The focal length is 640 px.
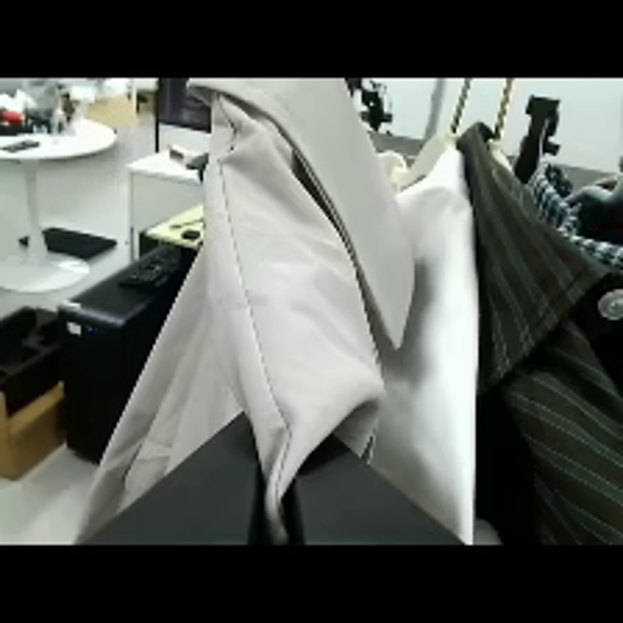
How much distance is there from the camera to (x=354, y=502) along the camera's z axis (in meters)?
0.10

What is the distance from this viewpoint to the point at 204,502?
112mm

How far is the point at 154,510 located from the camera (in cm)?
11.0

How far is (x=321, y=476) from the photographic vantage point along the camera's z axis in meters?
0.12

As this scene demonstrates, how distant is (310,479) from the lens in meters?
0.12
